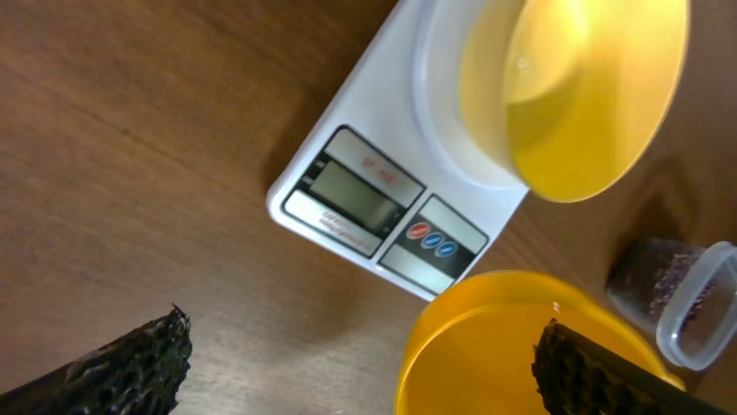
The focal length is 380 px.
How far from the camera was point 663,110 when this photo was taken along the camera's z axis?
0.639 feet

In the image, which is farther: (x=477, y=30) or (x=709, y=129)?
(x=709, y=129)

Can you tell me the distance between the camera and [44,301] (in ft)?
0.564

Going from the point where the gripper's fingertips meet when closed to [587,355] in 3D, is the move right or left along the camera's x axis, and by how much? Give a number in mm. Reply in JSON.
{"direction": "right", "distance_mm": 47}

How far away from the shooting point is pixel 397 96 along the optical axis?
19.4 centimetres

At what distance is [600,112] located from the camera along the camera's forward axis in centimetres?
21.3

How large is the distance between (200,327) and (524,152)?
21.1 centimetres

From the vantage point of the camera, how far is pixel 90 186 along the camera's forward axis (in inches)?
6.54

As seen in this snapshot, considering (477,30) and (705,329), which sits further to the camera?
(705,329)

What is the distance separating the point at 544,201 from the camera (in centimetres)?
31.1

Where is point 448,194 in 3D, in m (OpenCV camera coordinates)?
(0.049, -0.009, 0.232)

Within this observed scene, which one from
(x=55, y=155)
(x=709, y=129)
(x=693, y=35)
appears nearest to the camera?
(x=55, y=155)

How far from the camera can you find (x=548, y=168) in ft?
0.677

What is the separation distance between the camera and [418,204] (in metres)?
0.226

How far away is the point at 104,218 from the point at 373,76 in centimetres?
14.4

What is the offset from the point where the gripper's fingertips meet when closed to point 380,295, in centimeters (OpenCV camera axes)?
(0.9, 2.7, 16.8)

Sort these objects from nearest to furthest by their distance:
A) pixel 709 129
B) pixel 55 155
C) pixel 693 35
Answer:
pixel 55 155, pixel 693 35, pixel 709 129

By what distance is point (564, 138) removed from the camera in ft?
0.720

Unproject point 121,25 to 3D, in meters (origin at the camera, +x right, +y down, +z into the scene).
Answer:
(-0.103, -0.076, 0.154)

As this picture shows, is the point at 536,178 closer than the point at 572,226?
Yes

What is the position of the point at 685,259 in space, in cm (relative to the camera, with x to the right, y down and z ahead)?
(29.8, 4.8, 34.9)

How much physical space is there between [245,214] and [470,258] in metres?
0.154

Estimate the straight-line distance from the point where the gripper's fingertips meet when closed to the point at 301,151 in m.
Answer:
0.117

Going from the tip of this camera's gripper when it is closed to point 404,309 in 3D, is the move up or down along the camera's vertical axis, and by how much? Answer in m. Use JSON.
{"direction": "down", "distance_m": 0.041}

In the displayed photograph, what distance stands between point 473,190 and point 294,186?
116mm

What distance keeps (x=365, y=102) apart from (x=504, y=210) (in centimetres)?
13.1

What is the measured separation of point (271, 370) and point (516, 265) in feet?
0.701
